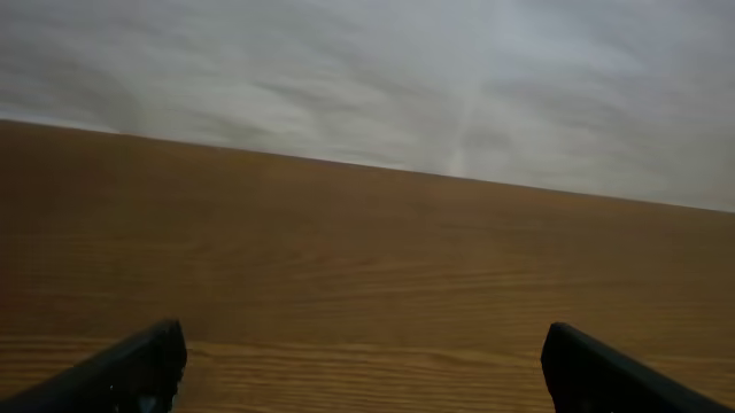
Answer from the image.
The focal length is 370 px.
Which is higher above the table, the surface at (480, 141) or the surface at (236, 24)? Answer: the surface at (236, 24)
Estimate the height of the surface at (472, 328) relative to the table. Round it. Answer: 0.00 metres
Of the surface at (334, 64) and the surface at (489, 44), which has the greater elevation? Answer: the surface at (489, 44)
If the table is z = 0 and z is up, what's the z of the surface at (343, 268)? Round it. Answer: 0.00 metres
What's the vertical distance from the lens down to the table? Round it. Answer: 0.25 metres
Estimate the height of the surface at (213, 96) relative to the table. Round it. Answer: 0.08 metres
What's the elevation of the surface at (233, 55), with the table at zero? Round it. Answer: 0.15 metres
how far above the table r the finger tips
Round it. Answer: 0.18 metres
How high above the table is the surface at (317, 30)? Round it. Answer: 0.20 metres
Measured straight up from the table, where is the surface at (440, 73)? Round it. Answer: 0.17 metres
